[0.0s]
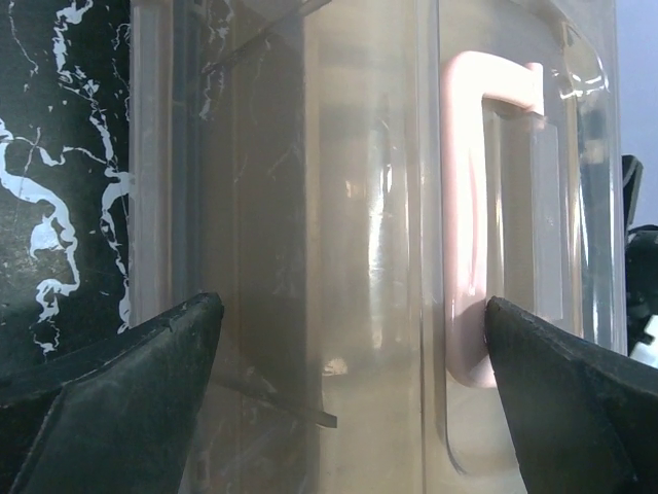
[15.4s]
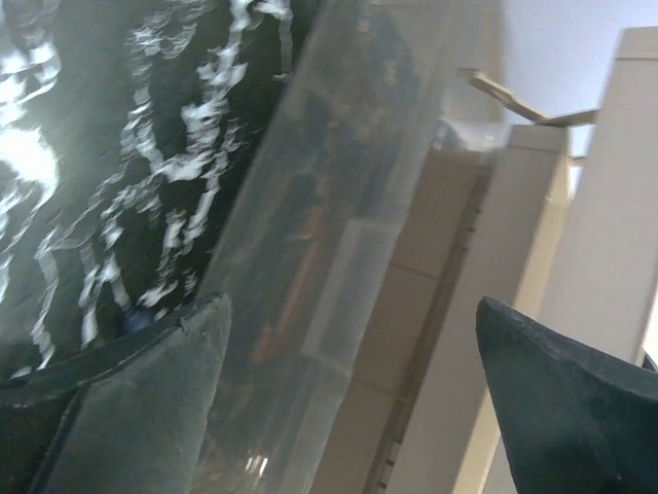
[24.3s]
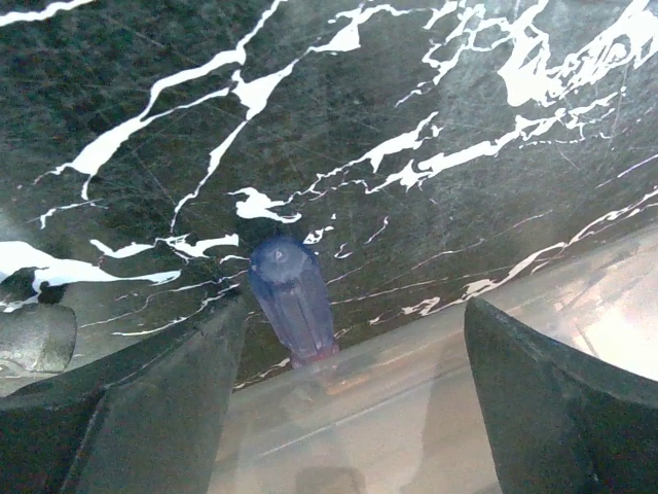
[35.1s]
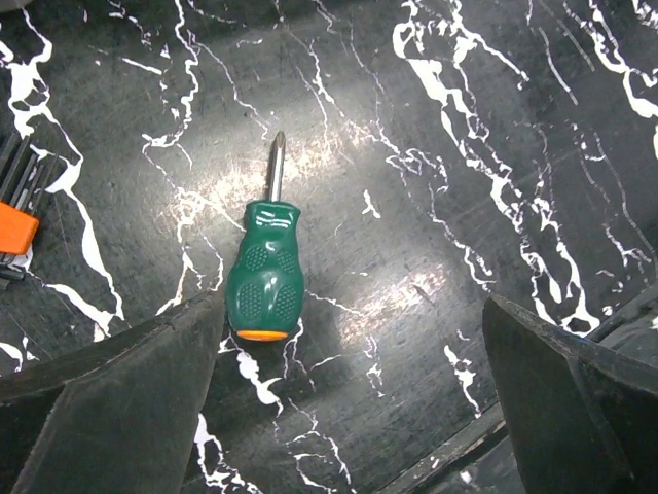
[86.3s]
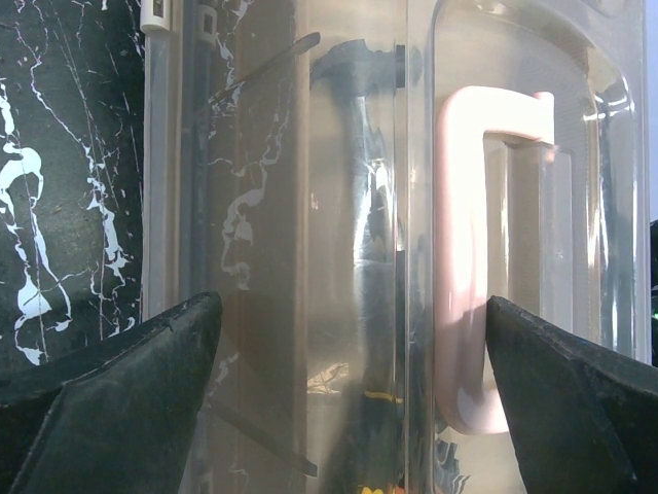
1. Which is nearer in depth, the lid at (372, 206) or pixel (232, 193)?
the lid at (372, 206)
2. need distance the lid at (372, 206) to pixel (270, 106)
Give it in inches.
1.6 inches
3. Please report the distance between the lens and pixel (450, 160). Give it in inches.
5.1 inches
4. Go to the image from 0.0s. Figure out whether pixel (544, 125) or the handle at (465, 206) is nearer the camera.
the handle at (465, 206)
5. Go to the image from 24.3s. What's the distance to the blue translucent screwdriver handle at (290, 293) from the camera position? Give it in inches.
5.2 inches
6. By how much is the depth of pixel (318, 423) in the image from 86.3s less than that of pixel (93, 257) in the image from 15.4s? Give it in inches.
4.6 inches
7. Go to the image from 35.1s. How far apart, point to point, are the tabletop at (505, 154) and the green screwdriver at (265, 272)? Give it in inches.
6.5 inches
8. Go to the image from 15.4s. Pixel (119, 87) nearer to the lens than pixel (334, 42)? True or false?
true
